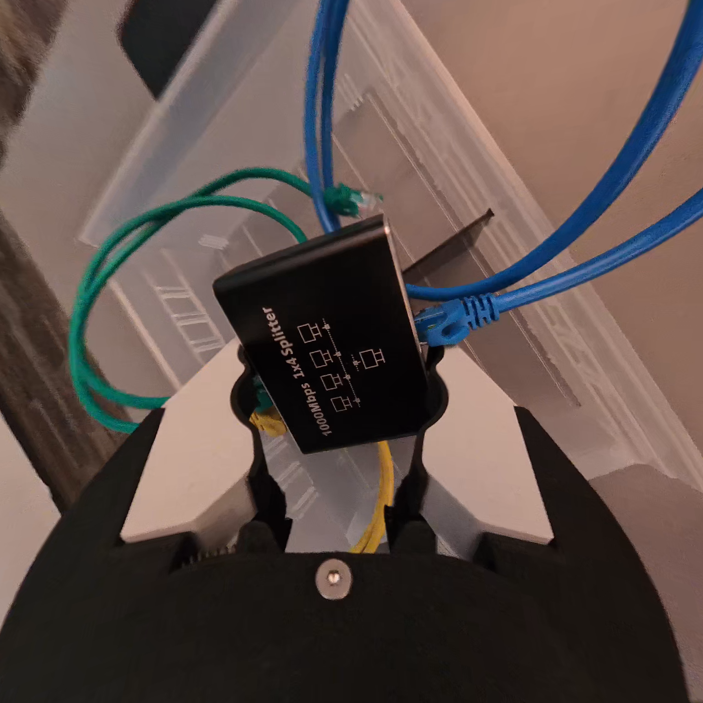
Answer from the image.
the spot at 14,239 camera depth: 158.7 centimetres
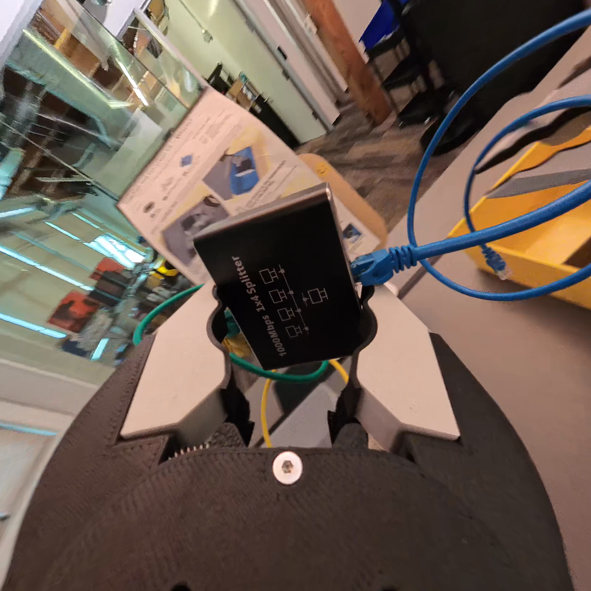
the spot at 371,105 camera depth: 257.2 centimetres
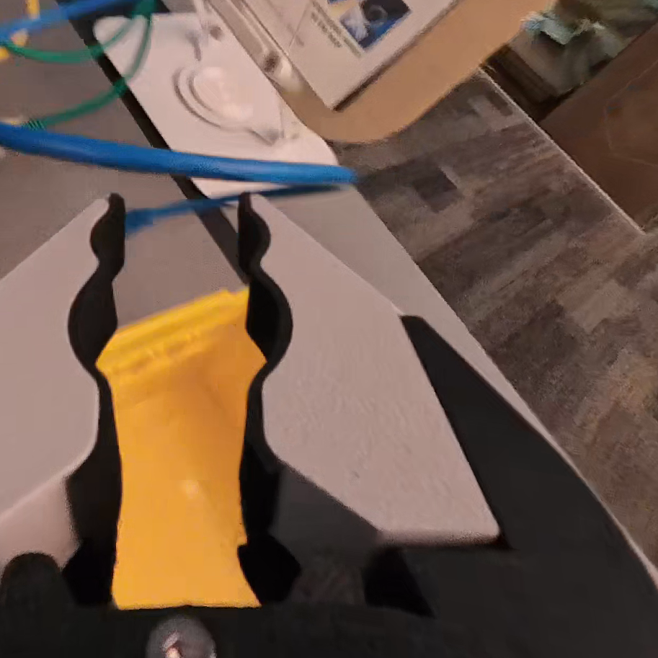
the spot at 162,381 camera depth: 33.9 centimetres
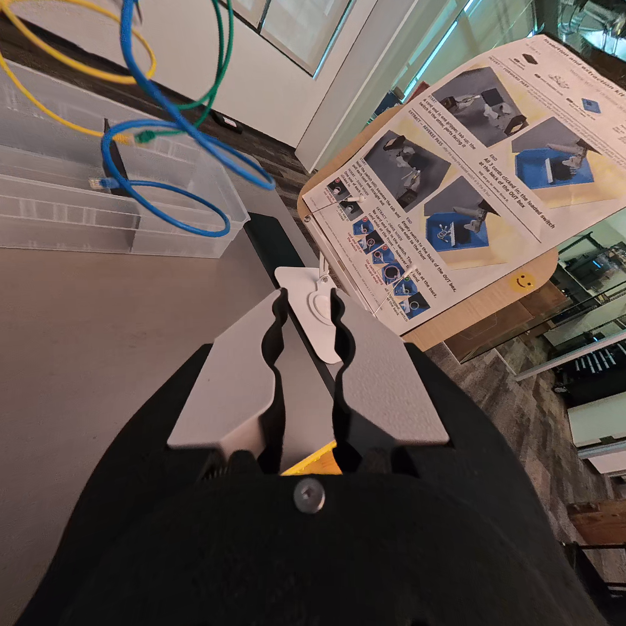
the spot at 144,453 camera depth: 6.2 centimetres
